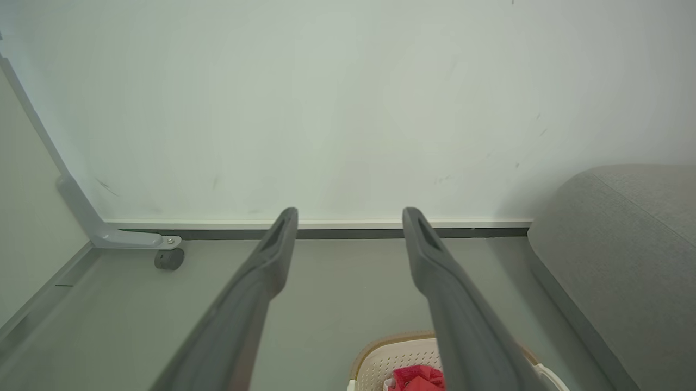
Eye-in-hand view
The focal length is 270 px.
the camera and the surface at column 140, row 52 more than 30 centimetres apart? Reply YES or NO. YES
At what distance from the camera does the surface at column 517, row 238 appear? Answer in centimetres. 80 centimetres
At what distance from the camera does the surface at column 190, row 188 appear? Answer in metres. 0.63 metres
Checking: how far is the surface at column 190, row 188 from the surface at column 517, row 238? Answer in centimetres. 93 centimetres
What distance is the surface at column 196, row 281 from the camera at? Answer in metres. 0.62 metres
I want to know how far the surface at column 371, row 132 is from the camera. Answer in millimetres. 586 millimetres
